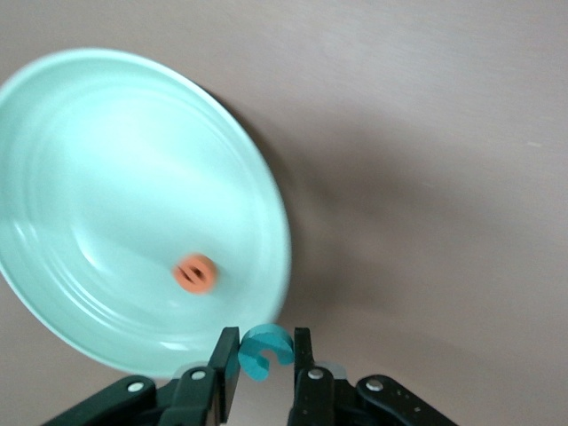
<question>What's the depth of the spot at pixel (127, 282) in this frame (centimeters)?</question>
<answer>22.9 centimeters</answer>
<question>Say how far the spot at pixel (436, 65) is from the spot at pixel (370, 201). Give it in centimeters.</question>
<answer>7.4 centimeters</answer>
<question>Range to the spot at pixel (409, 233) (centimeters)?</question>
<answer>19.2 centimeters</answer>
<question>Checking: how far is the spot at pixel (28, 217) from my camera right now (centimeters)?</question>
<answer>21.9 centimeters</answer>
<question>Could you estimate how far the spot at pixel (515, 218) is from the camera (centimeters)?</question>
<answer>17.9 centimeters</answer>
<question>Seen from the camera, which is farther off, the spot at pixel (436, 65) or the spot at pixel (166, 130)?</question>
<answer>The spot at pixel (166, 130)</answer>
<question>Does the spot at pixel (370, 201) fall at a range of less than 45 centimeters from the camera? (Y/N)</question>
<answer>Y</answer>
